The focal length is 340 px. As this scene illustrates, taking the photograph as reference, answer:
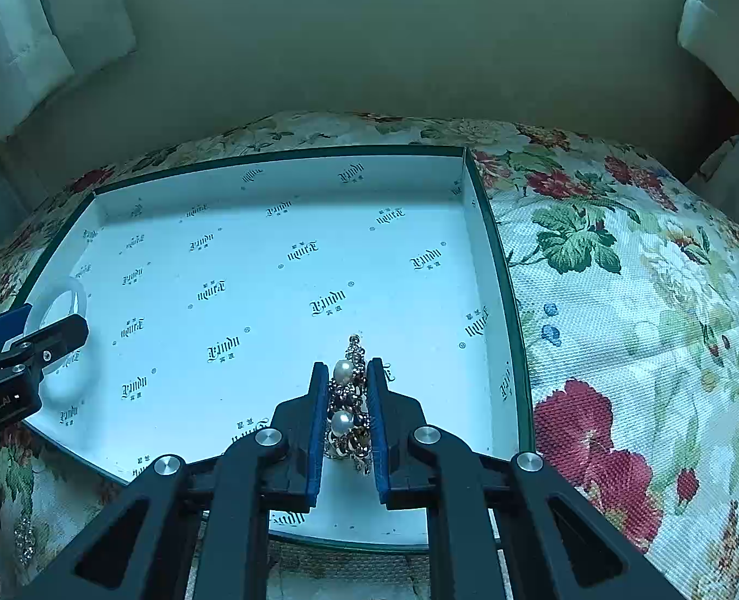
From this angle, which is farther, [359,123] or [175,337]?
[359,123]

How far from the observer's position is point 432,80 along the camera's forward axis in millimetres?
353

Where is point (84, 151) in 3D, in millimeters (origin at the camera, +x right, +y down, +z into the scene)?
(-482, -251, 369)

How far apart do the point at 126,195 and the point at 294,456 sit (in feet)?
0.919

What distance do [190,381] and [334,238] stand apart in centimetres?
11.7

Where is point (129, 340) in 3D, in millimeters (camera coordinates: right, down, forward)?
(-144, 26, 162)

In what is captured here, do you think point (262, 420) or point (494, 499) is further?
point (262, 420)

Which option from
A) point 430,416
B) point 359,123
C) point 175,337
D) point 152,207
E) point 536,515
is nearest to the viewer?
point 536,515

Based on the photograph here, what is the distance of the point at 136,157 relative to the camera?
1.237 feet

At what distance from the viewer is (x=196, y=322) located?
16.8 centimetres

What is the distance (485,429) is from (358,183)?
0.558ft

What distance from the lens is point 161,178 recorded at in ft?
0.715

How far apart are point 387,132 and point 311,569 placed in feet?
1.118

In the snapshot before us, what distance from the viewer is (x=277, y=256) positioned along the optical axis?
193 mm

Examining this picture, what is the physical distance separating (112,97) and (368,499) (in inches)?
22.98

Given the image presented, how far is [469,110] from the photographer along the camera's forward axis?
37.9 centimetres

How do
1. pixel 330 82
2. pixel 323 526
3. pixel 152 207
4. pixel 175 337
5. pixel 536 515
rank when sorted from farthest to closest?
pixel 330 82 → pixel 152 207 → pixel 175 337 → pixel 323 526 → pixel 536 515

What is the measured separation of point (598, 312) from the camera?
157mm

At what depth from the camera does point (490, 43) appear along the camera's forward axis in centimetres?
30.5

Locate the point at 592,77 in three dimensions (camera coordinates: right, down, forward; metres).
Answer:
(0.322, -0.306, 0.311)

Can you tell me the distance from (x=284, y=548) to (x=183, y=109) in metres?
0.503

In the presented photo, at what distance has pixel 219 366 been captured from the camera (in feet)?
0.499

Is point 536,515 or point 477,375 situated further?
point 477,375
